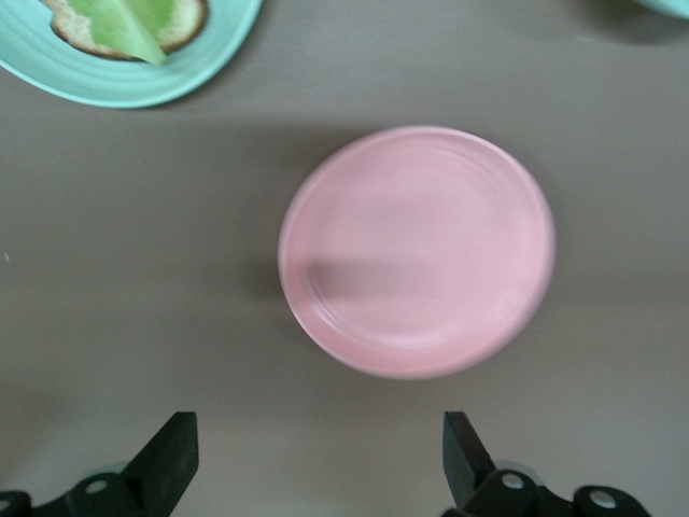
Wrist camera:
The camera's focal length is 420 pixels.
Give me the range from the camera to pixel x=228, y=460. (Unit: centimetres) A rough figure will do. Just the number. 41
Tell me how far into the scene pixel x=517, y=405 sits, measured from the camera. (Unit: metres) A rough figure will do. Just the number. 0.39
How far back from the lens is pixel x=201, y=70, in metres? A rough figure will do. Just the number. 0.26
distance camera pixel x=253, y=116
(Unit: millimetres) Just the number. 284
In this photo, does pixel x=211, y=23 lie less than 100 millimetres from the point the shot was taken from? no
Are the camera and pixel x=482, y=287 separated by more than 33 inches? no
